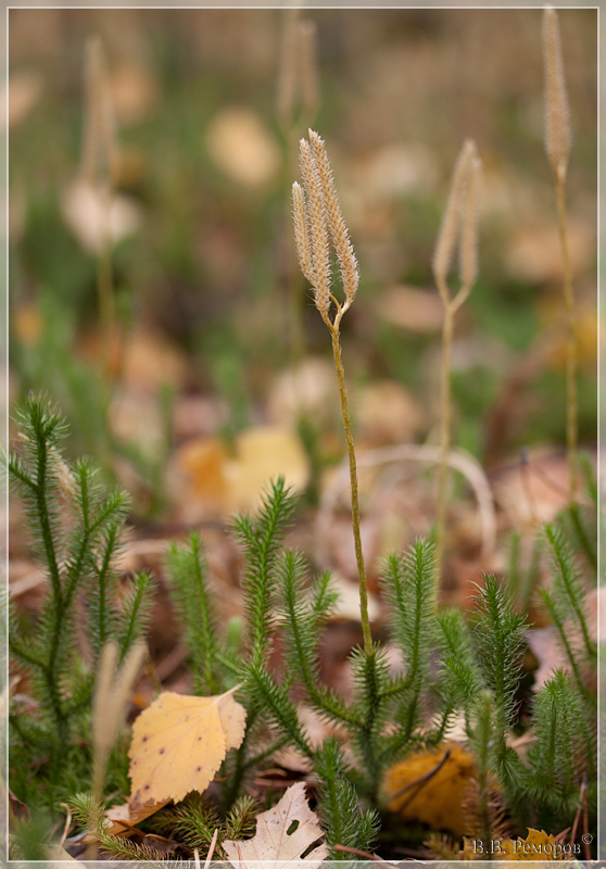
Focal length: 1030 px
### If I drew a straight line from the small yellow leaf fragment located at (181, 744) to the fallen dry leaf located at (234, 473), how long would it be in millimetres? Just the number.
179

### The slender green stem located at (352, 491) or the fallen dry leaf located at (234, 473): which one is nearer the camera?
slender green stem

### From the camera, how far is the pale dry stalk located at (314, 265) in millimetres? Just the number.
230

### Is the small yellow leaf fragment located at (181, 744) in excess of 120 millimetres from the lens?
yes

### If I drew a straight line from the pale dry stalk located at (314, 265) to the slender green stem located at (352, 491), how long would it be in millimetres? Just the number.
53

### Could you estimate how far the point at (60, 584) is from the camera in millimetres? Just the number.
268

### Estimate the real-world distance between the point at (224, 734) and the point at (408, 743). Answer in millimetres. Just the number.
47

